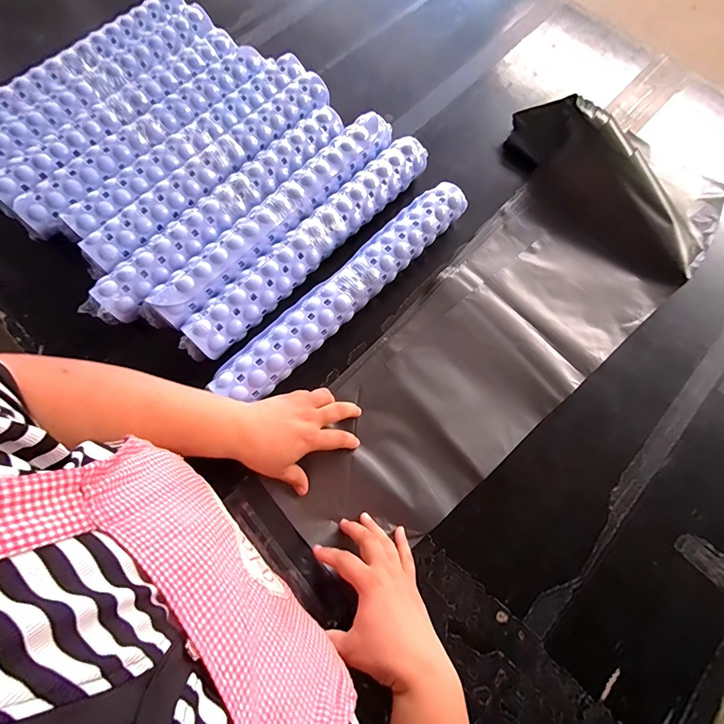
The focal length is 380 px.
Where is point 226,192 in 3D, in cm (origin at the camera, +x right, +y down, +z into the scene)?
(-19.6, -24.5, 55.0)

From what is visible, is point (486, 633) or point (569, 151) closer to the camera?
point (486, 633)

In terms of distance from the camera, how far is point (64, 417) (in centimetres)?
31.3

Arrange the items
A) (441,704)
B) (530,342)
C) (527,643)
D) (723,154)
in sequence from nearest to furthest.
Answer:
(441,704), (527,643), (530,342), (723,154)

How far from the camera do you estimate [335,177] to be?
22.86 inches

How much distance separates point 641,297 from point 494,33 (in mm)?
602

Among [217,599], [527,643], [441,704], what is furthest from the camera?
[527,643]

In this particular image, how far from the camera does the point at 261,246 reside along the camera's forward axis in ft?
1.783

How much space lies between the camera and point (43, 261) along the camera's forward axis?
0.588m

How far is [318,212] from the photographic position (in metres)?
0.550

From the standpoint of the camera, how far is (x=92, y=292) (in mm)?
497

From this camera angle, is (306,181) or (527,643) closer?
(527,643)

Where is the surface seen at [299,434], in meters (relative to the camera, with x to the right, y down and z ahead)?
(-0.072, 0.083, 0.436)

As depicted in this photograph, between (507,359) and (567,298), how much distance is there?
0.136 metres

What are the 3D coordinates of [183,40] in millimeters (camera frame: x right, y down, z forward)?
(-312, -562, 666)

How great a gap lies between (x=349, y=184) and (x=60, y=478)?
0.506 metres

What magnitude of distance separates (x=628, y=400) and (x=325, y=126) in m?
0.606

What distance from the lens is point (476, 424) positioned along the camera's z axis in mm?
507

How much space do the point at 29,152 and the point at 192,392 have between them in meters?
0.494

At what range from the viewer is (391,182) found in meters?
0.583

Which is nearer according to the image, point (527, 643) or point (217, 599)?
point (217, 599)

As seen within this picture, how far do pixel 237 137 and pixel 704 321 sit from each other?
751 mm

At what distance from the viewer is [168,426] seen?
14.54 inches
